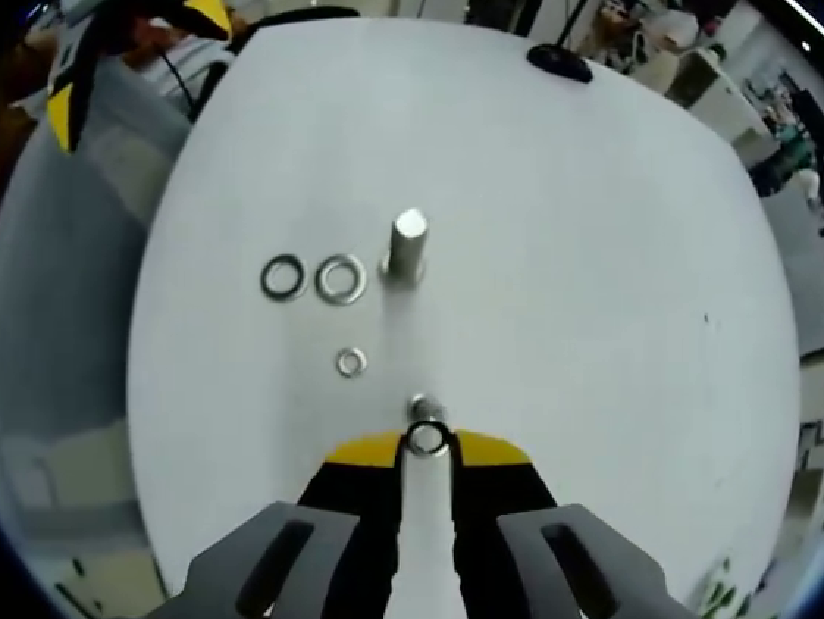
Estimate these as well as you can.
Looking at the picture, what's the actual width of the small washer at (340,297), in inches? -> That'd be about 1.4 in.
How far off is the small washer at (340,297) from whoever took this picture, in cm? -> The depth is 20.6 cm.
